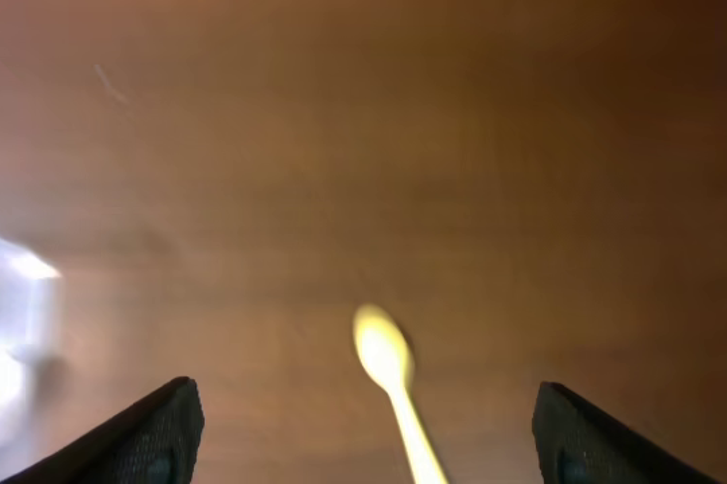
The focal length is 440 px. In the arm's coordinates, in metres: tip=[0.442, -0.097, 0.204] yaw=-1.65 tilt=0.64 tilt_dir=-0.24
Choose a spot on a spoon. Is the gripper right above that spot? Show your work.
Spoon: at (380, 343)
Going straight down, the gripper lands at: (331, 350)
Error right in the picture ≈ 0.034 m
Error up in the picture ≈ 0.005 m
Picture right, in the arm's axes = (cos(yaw), sin(yaw)) = (cos(-1.65), sin(-1.65)) = (-0.079, -0.997)
Picture up, in the arm's axes = (-sin(yaw), cos(yaw)) = (0.997, -0.079)
Move = error right × picture right + error up × picture up = 0.034 × (-0.079, -0.997) + 0.005 × (0.997, -0.079) = (0.002, -0.034) m
Goal = tip + move = (0.442, -0.097) + (0.002, -0.034) = (0.444, -0.131) m
Length of the move = √(0.002² + (-0.034)²) = 0.034 m
Lined up (within 0.02 m)? 0.034 ≥ 0.02, so no
